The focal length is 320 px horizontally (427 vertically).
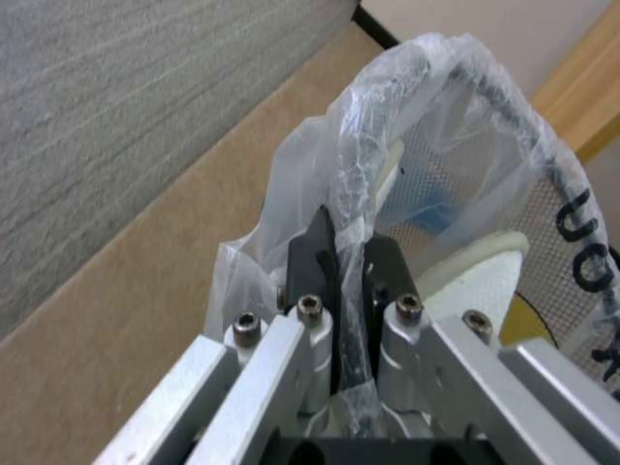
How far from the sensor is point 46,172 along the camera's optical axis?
468 mm

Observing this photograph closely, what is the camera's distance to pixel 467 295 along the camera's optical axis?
0.516 ft

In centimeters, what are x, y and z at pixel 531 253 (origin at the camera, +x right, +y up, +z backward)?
(14.3, -1.0, -19.9)

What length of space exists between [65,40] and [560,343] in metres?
0.81

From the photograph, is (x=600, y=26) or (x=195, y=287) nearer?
(x=195, y=287)

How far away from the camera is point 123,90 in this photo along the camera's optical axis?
1.935 feet

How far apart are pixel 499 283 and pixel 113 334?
44.8 centimetres

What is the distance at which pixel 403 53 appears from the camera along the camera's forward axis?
0.416 feet

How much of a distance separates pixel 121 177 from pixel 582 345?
1.949 ft

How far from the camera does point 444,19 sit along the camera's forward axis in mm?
1007

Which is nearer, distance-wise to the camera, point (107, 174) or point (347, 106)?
point (347, 106)

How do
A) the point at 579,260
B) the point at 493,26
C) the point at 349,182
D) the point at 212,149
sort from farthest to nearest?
1. the point at 493,26
2. the point at 212,149
3. the point at 579,260
4. the point at 349,182

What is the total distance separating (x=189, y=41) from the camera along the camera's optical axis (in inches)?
28.52

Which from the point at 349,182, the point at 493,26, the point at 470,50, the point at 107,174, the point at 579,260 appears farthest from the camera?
the point at 493,26

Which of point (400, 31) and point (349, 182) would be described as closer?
point (349, 182)

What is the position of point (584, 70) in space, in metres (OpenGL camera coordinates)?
(0.543, 0.243, -0.608)

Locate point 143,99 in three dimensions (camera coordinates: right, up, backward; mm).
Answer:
(-325, 196, -601)

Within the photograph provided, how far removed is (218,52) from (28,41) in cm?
35.5

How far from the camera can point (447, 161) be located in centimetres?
18.0

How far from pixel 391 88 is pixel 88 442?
1.423ft

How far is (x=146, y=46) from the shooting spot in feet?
2.18

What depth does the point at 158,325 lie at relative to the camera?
0.44 meters

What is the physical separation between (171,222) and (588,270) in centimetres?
51.4
